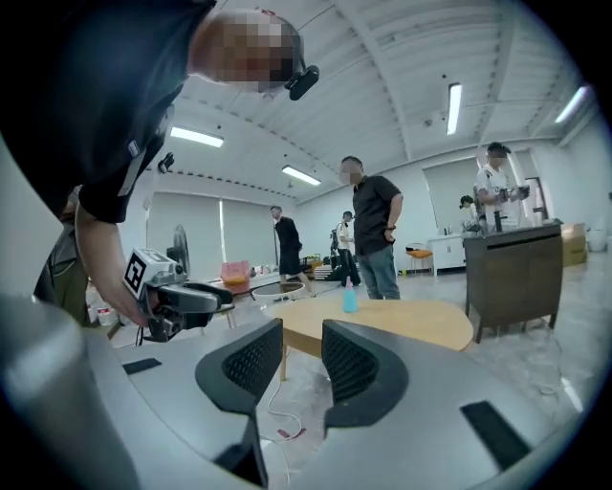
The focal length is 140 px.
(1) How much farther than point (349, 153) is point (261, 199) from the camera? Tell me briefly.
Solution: The range offset of point (261, 199) beyond point (349, 153) is 1.30 m.
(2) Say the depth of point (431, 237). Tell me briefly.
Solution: The estimated depth of point (431, 237) from the camera is 2.49 m.
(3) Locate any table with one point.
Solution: (402, 325)
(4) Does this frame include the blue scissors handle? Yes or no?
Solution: No
